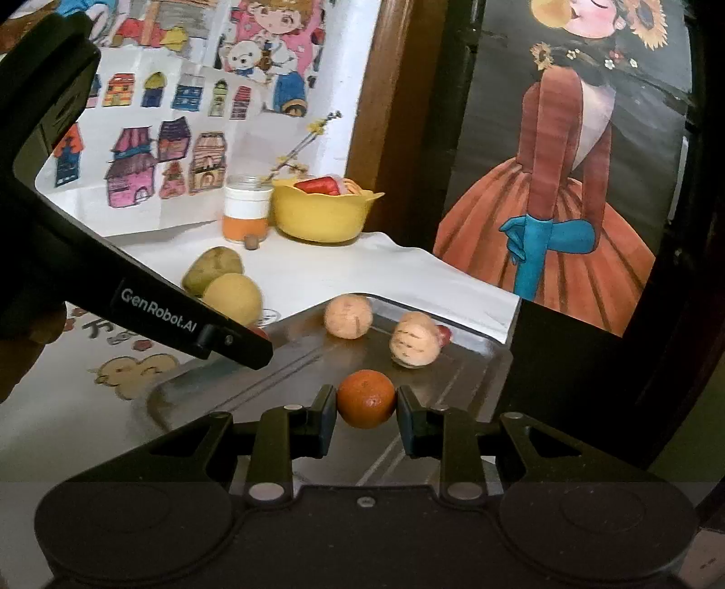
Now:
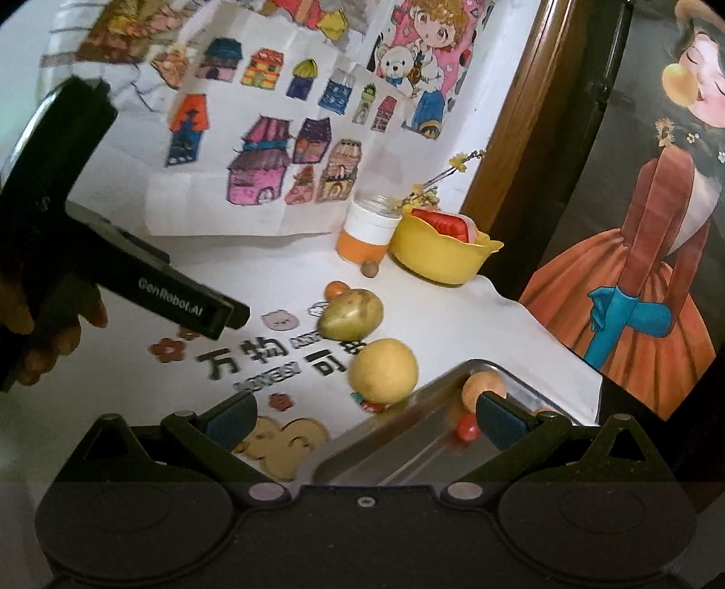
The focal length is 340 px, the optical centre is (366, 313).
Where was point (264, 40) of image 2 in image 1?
[116, 67]
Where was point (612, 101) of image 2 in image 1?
[483, 42]
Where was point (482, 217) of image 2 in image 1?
[366, 178]
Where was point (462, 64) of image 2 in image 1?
[315, 42]
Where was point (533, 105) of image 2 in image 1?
[392, 61]
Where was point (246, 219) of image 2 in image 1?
[129, 219]
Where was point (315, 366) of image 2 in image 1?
hidden
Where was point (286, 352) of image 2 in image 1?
hidden
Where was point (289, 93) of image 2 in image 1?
[144, 104]
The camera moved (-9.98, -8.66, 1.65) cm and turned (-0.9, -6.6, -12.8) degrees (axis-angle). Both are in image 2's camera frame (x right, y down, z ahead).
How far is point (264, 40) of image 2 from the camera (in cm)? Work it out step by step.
Same point in image 1: (116, 67)
Lens distortion: too large to triangulate
Depth by eye ≈ 25.7 cm
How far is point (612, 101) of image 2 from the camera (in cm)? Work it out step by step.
Same point in image 1: (483, 42)
Lens distortion: too large to triangulate
Depth by eye ≈ 55.5 cm
